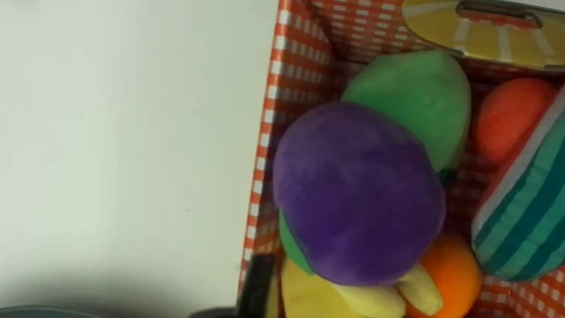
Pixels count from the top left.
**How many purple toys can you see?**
You can see one purple toy.

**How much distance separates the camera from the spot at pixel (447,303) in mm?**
It's roughly 295 mm from the lens.

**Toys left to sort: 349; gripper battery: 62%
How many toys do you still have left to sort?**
You have 349 toys left to sort.

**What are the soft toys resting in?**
A checked box

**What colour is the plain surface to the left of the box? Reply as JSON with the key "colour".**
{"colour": "white"}

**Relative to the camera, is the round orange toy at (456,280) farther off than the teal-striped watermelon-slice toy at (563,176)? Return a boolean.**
true

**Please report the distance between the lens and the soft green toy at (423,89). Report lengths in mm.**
The camera is 266 mm from the soft green toy at (423,89).

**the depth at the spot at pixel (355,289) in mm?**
Depth: 236 mm.

